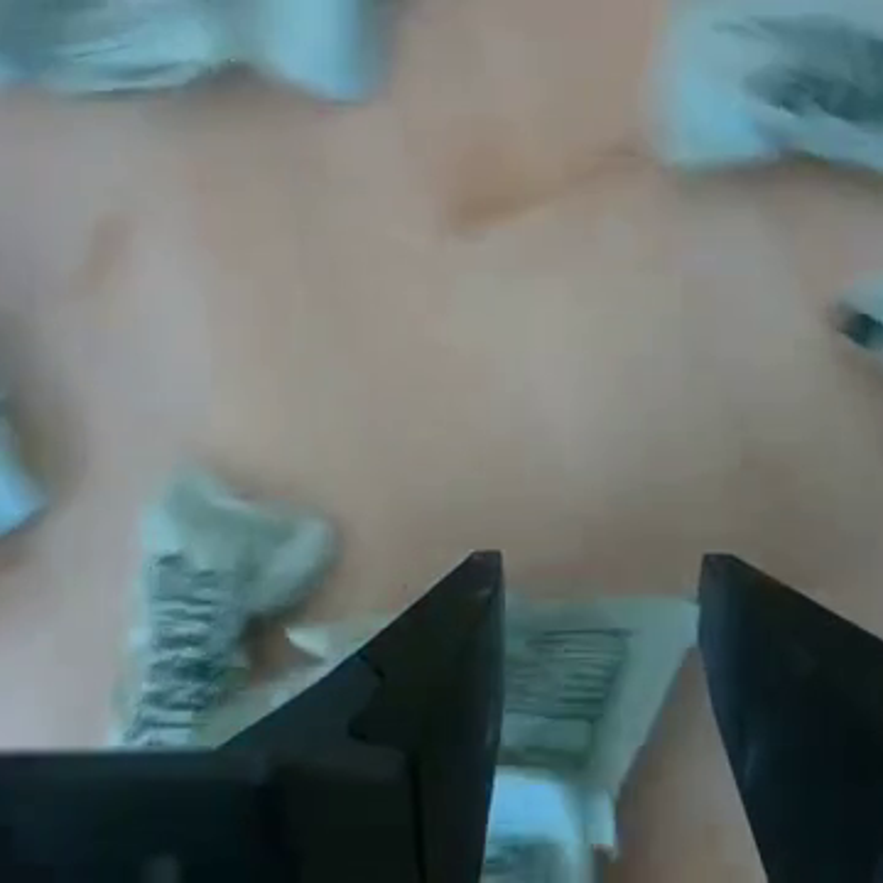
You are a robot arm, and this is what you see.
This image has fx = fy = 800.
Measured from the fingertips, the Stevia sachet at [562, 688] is 1.6 centimeters away.
